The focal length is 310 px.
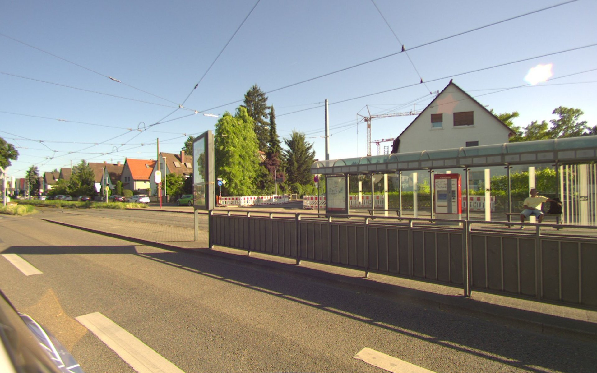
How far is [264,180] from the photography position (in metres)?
42.3

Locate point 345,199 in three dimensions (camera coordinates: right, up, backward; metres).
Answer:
(2.65, -0.70, -16.05)

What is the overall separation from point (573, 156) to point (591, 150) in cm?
43

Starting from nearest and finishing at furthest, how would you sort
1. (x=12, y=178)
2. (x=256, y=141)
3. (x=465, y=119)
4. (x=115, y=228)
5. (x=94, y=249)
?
(x=94, y=249) < (x=115, y=228) < (x=465, y=119) < (x=12, y=178) < (x=256, y=141)

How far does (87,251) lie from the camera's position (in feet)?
26.6

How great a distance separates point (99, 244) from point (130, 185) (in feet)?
236

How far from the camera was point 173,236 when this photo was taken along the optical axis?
1014cm

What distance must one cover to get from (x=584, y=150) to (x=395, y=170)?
243 inches

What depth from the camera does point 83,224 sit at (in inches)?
585

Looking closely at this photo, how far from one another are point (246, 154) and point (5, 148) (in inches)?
1266

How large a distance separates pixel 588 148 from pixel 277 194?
38.2 meters

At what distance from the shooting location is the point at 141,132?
18.8 meters

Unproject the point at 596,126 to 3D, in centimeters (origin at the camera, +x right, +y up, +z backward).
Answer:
(3179, 604, -3256)

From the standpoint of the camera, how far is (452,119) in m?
29.4

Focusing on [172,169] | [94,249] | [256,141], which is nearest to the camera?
[94,249]

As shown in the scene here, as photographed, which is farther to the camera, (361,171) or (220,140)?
(220,140)

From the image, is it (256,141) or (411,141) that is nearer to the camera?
(411,141)

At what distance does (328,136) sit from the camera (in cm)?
3058

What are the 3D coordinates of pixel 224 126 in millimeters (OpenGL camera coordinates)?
(-8590, 7108, -38409)

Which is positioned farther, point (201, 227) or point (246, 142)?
point (246, 142)

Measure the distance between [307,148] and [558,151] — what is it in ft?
165

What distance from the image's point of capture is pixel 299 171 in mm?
58271

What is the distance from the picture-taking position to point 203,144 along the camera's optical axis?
26.1 feet
